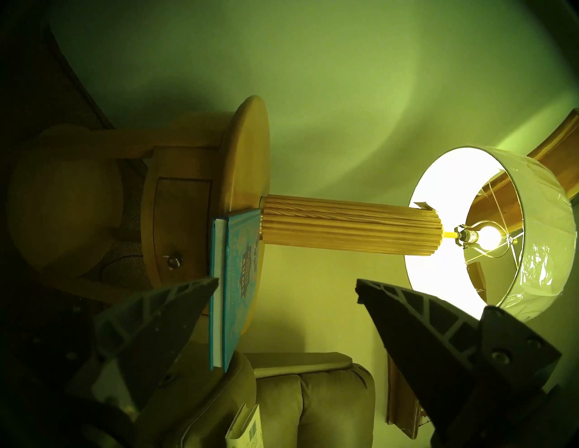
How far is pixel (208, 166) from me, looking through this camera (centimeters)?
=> Around 28.4 centimeters.
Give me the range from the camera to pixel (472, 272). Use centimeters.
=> Looks like 116.3 centimeters.
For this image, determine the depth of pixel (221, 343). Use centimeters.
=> Maybe 20.6 centimeters.
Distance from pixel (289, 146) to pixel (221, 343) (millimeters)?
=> Approximately 708 millimeters.
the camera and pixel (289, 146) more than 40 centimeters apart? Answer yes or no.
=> Yes
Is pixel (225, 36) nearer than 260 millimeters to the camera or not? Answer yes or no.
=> No
